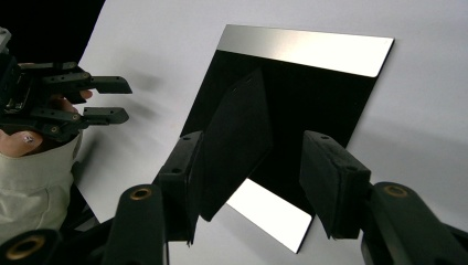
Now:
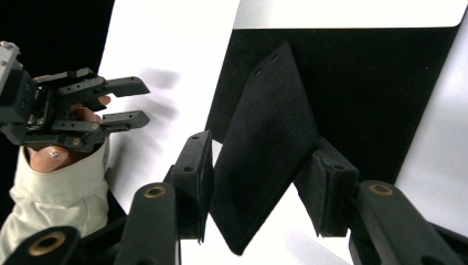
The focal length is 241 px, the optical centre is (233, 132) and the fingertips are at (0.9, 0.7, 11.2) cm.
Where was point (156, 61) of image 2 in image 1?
[141, 65]
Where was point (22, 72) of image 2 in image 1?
[11, 57]
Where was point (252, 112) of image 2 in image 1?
[226, 121]
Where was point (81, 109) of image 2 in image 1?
[59, 100]
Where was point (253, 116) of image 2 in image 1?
[226, 124]
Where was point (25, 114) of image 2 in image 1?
[6, 97]
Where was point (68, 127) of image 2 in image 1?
[48, 115]
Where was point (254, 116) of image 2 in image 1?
[227, 124]
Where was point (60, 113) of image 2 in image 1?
[40, 100]
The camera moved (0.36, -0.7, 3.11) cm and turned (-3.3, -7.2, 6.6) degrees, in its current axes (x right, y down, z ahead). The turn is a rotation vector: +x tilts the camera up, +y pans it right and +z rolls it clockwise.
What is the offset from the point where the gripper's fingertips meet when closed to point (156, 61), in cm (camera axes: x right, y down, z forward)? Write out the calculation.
Same point in image 1: (141, 65)
Lens distortion: small
Corrected for the turn = (141, 65) rotated by (3.3, 7.2, -6.6) degrees = (165, 62)
Parallax in x = 165 − 156 = 9 px, too small to triangulate
Depth by eye ≈ 31.8 cm
Right of the camera = (x − centre x) × depth ÷ focal length = (156 − 233) × 31.8 ÷ 241 = -10.2 cm
Down from the camera = (y − centre y) × depth ÷ focal length = (61 − 132) × 31.8 ÷ 241 = -9.4 cm
Offset = (right, down, depth) − fingertips = (-10.2, -9.4, 31.8) − (0.9, 0.7, 11.2) = (-11.1, -10.1, 20.6) cm
If I closed now, would that point be between the fingertips? no
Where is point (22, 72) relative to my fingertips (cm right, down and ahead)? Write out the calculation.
Same point in image 1: (11, 57)
Lens distortion: small
Corrected for the turn = (11, 57) rotated by (3.3, 7.2, -6.6) degrees = (52, 72)
Parallax in x = 52 − 22 = 30 px
Pixels from centre = 52 − 233 = -181 px
Depth = (focal length × move right − pixels from centre × move ahead) ÷ parallax = (241 × 0.36 − (-181) × 3.11) ÷ 30 = (86.76 − (-562.91)) ÷ 30 = 649.67 ÷ 30 = 21.7 cm
Right of the camera ≈ -19.2 cm
Down from the camera ≈ -5.5 cm
Offset = (right, down, depth) − fingertips = (-19.2, -5.5, 21.7) − (0.9, 0.7, 11.2) = (-20.1, -6.2, 10.5) cm
If I closed now, would that point be between the fingertips? no
